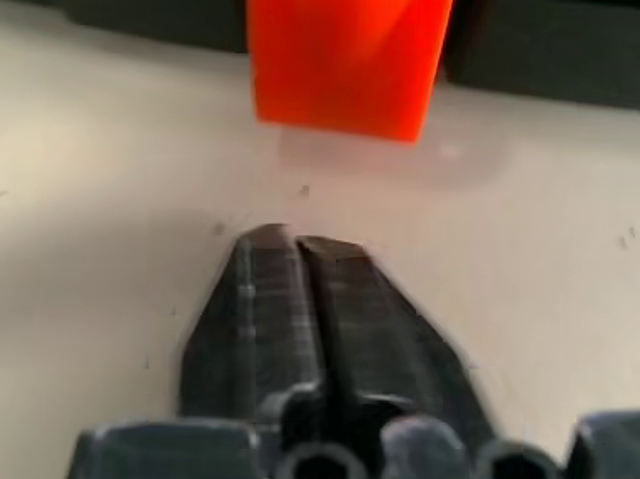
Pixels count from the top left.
Measure the surface at <198, 341> to the surface at <271, 364>, straight line. Tell me briefly.
Answer: The surface at <198, 341> and the surface at <271, 364> sit about 12 mm from each other.
quick q: the surface at <406, 337> under 100 mm from the cam? (Y/N)
Answer: Y
How far back from the lens is the surface at <182, 182>? Tell me briefly.
Answer: From the viewpoint of this photo, the surface at <182, 182> is 122 mm away.
